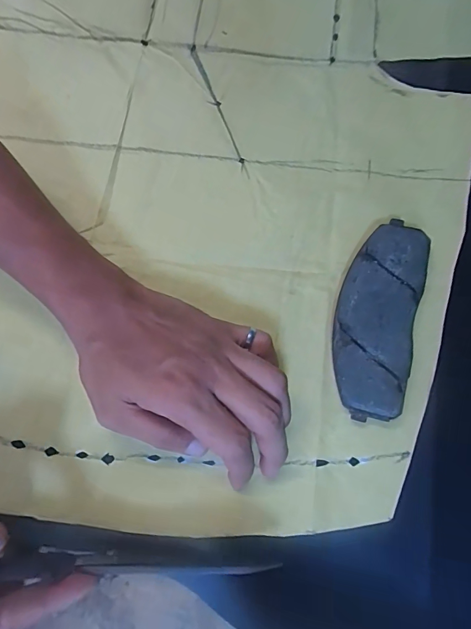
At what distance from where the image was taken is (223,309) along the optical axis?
0.918ft

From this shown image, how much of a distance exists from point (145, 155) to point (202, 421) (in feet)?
0.732

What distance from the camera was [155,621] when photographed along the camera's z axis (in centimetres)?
24.1

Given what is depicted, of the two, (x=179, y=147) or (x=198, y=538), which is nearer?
(x=198, y=538)

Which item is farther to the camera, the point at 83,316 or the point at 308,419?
the point at 308,419

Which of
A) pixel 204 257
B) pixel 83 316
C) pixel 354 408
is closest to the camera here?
pixel 83 316

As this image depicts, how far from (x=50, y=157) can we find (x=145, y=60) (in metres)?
0.122

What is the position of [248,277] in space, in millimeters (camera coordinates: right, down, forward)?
(10, -28, 286)

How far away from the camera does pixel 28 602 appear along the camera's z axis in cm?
20.5

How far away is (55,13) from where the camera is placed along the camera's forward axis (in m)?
0.348

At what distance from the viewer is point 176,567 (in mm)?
222

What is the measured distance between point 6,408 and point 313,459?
218 millimetres

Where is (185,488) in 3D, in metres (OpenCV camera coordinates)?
(-0.033, 0.115, 0.254)

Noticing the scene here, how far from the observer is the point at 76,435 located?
26.5 cm

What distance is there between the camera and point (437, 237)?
0.957 ft

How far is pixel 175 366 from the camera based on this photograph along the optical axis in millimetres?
213

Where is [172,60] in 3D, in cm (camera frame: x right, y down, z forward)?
(-5.5, -22.3, 33.7)

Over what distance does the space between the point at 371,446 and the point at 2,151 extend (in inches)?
12.32

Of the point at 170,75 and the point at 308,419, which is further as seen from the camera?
the point at 170,75

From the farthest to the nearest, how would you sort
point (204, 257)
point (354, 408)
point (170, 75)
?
point (170, 75), point (204, 257), point (354, 408)

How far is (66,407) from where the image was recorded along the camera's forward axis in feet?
0.887

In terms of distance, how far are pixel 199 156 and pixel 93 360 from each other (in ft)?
0.609

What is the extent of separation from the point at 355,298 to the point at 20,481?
0.855ft
